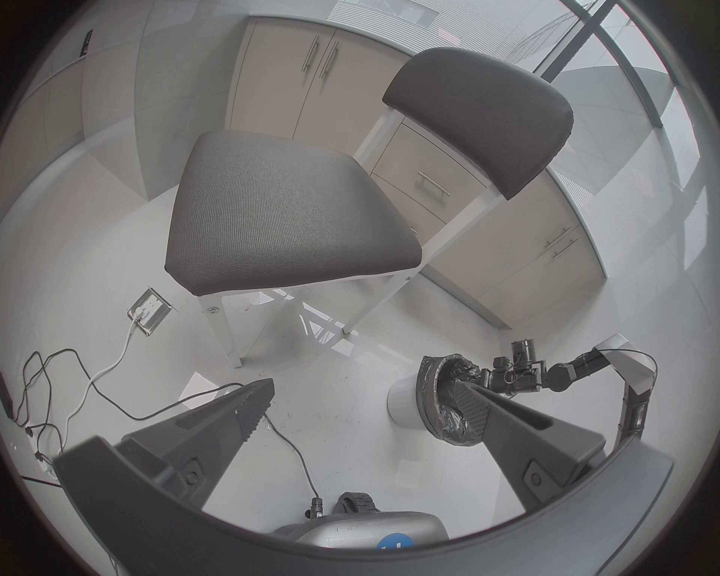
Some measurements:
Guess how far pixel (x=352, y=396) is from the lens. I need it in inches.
Somewhere near 22.3 inches.

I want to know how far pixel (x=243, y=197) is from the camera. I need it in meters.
Its depth is about 0.199 meters.

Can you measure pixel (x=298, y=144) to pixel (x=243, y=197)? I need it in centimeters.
24.9 centimeters or so.

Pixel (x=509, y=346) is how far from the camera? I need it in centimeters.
Maybe 103.7 centimeters.

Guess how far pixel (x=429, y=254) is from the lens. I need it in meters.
Pixel (x=429, y=254) sits about 0.355 meters away.

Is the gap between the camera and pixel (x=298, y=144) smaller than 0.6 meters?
yes

